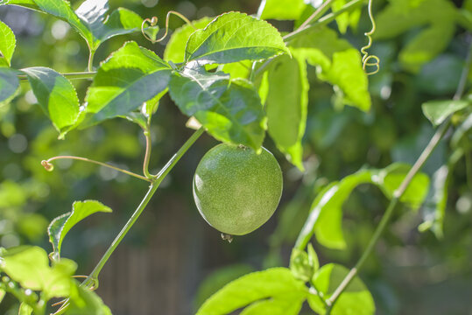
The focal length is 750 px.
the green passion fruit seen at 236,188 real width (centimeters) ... 5.5
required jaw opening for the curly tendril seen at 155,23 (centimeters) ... 1.5
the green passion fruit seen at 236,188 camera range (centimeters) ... 44.3
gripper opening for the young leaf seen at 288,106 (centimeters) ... 3.2
